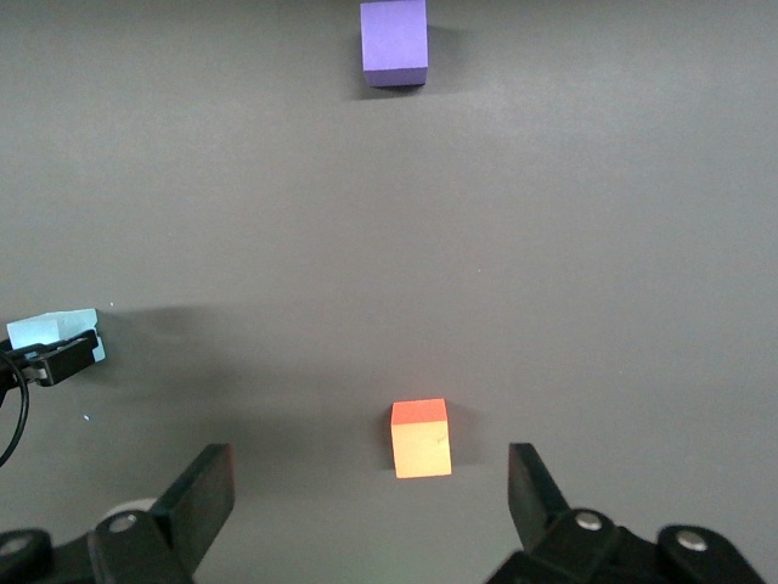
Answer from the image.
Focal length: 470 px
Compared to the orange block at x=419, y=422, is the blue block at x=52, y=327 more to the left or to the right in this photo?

left

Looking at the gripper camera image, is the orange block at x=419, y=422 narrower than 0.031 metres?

no

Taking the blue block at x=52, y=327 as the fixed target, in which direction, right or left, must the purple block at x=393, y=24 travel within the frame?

left

